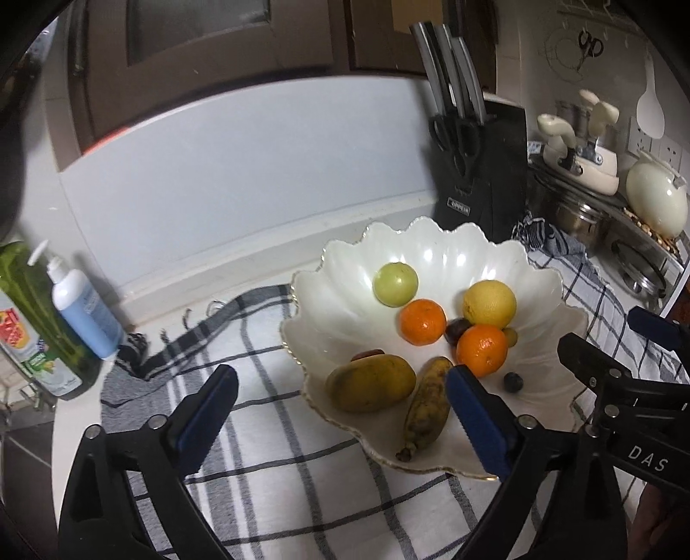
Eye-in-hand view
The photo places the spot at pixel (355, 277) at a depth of 29 centimeters.
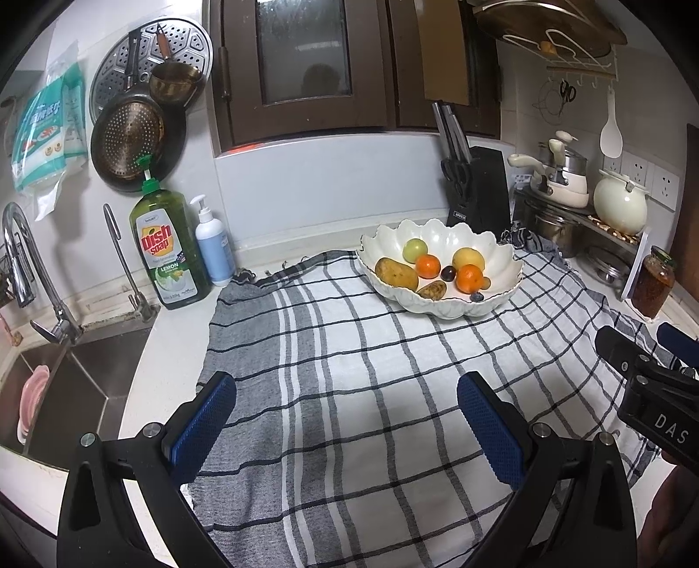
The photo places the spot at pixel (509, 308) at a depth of 39 centimeters.
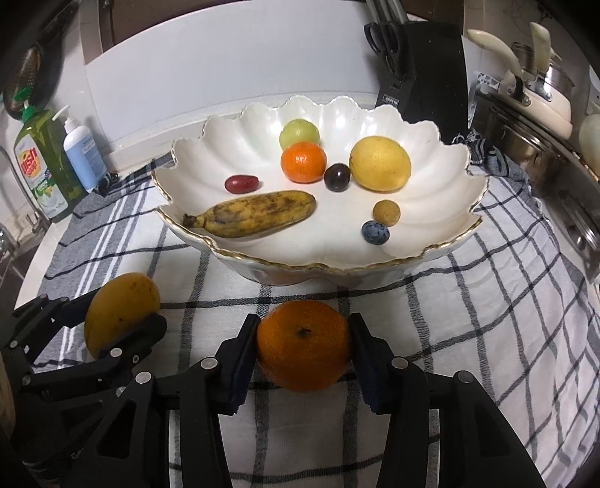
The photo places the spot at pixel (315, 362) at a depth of 9 centimeters.
